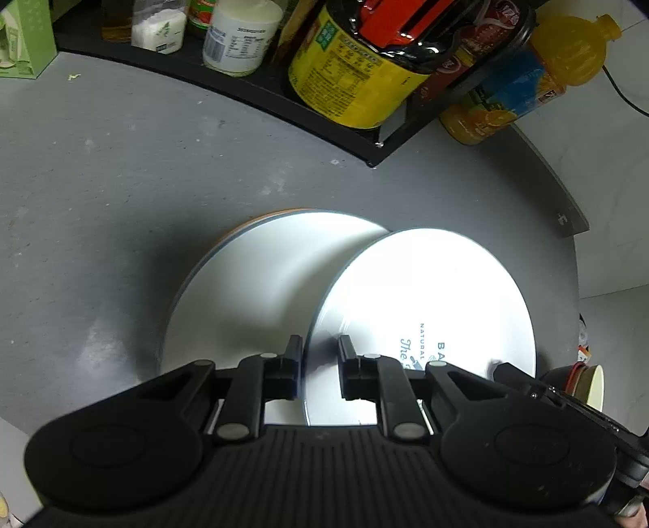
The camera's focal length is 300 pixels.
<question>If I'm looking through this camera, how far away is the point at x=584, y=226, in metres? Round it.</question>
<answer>Measured from the camera, the point at x=584, y=226 is 0.54 m away.</answer>
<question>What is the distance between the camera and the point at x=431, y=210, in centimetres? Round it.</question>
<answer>The point at x=431, y=210 has a depth from the camera of 28 cm.</answer>
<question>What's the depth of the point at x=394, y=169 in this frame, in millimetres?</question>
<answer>Along the camera's viewing axis, the point at x=394, y=169 is 270 mm out.</answer>
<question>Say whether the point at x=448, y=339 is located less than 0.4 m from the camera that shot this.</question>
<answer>Yes</answer>
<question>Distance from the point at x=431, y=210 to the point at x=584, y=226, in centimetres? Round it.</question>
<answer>The segment joining the point at x=584, y=226 and the point at x=431, y=210 has a length of 58 cm.</answer>
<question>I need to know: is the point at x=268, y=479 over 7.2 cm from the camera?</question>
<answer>No</answer>
